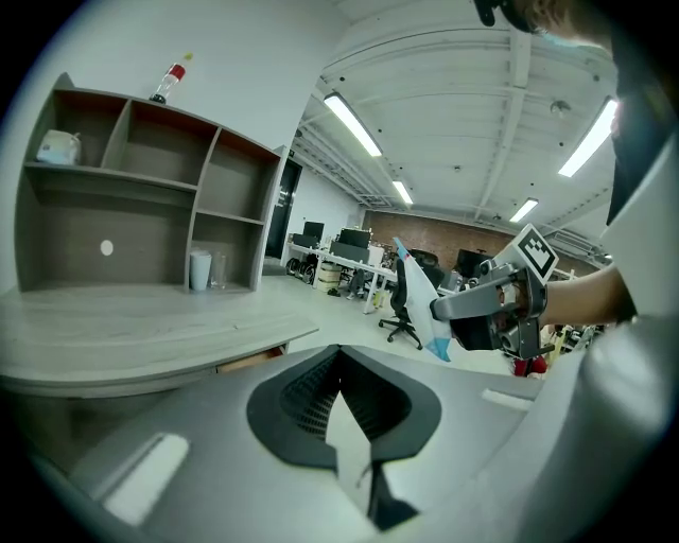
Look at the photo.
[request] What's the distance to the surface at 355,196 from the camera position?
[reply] Roughly 470 cm.
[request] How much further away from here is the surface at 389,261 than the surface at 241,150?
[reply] It's 208 cm farther away.
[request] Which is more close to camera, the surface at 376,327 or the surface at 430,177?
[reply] The surface at 376,327 is the nearer one.
